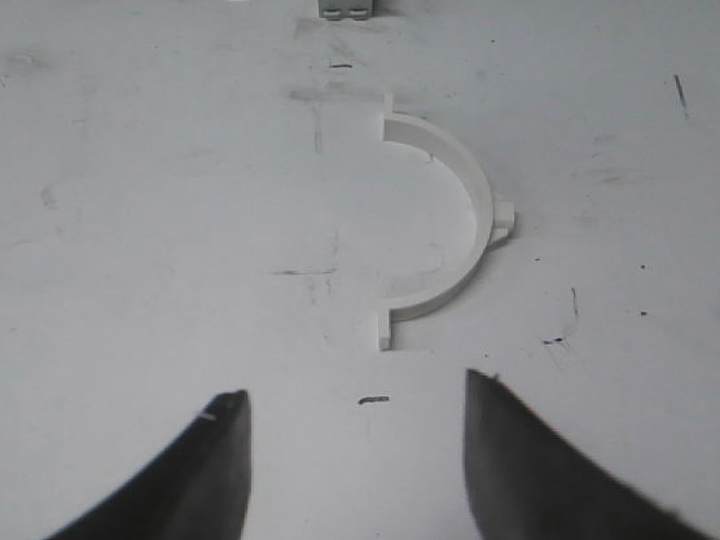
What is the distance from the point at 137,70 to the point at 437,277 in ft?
0.768

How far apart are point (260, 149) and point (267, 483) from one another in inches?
7.54

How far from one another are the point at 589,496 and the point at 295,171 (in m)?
0.318

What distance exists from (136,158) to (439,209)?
0.599 ft

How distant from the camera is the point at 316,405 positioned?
1.047ft

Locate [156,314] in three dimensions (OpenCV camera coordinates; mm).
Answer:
(-109, 23, 340)

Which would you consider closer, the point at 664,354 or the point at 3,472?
the point at 3,472

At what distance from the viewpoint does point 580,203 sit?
0.367 metres

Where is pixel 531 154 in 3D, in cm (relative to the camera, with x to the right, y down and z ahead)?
(10.2, -6.9, 38.1)

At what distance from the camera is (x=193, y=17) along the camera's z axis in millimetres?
426

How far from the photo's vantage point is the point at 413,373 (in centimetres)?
32.6

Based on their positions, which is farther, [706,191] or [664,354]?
[706,191]

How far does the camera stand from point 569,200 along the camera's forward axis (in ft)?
1.206

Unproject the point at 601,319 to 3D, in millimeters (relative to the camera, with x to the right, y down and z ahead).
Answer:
(126, 26, 337)

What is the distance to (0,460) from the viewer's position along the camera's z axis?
12.16 inches

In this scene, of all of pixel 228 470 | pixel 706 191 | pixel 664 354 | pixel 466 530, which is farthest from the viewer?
pixel 706 191

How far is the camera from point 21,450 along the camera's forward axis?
1.020 ft

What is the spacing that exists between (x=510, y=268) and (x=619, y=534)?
0.288m

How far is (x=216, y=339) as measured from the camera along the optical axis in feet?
1.095

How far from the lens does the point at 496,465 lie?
101mm

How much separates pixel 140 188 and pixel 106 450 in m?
0.148

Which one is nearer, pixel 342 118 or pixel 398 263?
pixel 398 263

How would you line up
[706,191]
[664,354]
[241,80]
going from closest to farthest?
[664,354] → [706,191] → [241,80]
